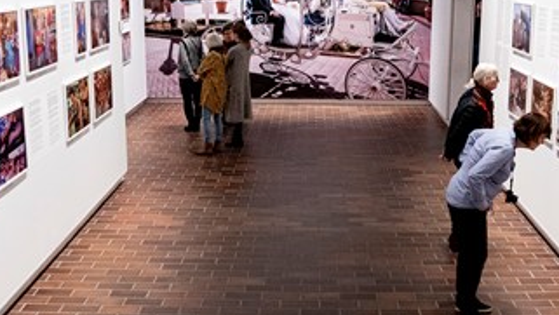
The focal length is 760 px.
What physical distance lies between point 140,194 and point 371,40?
8344 millimetres

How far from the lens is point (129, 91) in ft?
51.3

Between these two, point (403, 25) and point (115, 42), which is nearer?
point (115, 42)

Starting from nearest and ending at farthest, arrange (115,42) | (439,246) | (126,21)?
(439,246), (115,42), (126,21)

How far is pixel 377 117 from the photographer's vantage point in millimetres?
15514

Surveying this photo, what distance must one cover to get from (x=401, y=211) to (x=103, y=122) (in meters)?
3.83

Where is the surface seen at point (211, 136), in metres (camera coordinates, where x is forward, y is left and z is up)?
(12.20, 1.09, 0.34)

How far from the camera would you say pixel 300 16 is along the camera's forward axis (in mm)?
16770

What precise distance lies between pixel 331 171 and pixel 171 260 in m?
3.96

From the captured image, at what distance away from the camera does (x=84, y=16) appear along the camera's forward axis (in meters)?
8.51

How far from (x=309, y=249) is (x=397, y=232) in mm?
1140

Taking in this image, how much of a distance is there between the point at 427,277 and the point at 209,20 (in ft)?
35.3

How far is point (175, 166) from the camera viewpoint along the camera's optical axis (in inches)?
452

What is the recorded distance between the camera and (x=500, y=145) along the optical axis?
223 inches

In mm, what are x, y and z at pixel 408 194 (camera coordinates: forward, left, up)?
(10052, -1699, -480)

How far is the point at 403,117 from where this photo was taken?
1547cm

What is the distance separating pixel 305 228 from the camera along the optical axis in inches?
344

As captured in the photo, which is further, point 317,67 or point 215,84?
point 317,67

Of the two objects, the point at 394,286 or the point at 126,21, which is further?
the point at 126,21

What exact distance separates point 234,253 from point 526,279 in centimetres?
292

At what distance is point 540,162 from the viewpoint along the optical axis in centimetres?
852

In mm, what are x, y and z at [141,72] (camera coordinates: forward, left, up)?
(16726, 3022, 1878)

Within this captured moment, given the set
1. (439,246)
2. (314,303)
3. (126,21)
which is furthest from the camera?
(126,21)
